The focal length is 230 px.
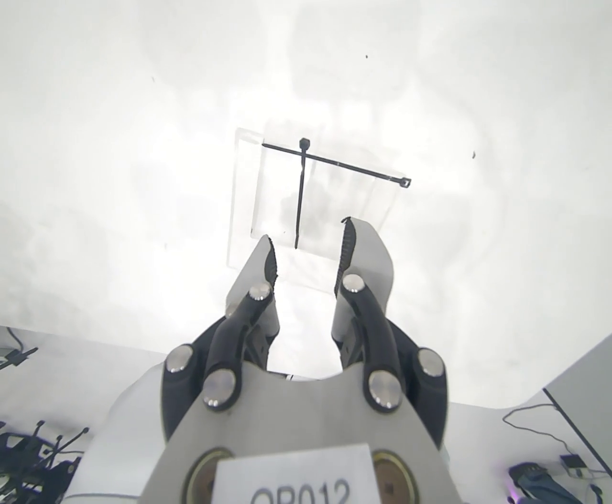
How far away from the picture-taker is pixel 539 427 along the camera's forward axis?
1.837 metres

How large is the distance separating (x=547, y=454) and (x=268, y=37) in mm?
3671

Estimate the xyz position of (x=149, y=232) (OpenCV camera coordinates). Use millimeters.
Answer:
(-146, -9, 194)

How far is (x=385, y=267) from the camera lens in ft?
0.310

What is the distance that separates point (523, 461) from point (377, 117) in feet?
11.804

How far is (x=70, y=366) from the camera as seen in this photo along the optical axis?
6.081 ft

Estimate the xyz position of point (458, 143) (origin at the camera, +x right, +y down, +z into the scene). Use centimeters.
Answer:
(9.7, -6.4, 13.9)

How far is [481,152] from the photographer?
0.141m

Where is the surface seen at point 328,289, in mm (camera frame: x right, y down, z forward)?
(19, 46, 207)

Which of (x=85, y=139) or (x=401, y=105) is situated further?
(x=85, y=139)

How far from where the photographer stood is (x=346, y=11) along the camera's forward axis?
0.113 m

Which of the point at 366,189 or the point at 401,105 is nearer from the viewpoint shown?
the point at 401,105

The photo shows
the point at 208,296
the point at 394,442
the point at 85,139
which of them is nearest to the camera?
the point at 394,442

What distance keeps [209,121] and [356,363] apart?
16.6 cm

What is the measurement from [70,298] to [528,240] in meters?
0.466

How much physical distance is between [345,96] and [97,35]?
15.5 cm

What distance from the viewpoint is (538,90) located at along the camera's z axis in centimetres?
12.3

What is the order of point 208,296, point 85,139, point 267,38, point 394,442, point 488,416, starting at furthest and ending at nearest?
point 488,416 > point 208,296 > point 85,139 > point 267,38 > point 394,442

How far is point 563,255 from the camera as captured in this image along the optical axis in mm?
170

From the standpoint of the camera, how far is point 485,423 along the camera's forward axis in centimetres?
175.9

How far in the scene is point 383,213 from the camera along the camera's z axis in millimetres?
166

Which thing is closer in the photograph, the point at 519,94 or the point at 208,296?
the point at 519,94

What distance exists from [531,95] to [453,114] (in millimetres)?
41
